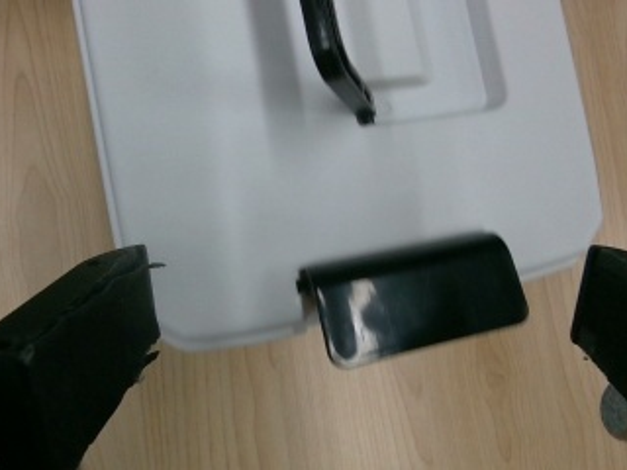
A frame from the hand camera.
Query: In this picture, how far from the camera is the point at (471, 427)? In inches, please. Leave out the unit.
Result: 11.5
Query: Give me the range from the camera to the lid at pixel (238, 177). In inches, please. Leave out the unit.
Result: 5.5
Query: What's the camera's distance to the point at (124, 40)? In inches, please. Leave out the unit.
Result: 5.5
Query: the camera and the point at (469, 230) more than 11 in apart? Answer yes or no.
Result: no
